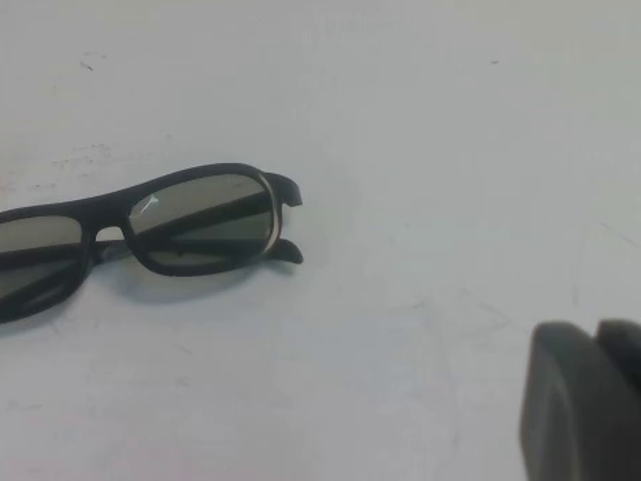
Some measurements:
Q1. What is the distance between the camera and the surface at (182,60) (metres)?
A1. 0.475 m.

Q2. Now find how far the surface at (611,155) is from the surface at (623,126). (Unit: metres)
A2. 0.022 m.

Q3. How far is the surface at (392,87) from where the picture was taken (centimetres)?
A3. 42.9 cm.

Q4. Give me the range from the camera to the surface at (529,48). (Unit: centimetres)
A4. 43.9 cm.

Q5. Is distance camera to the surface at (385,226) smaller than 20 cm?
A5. No.

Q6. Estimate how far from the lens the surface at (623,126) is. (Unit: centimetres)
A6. 38.2 cm.

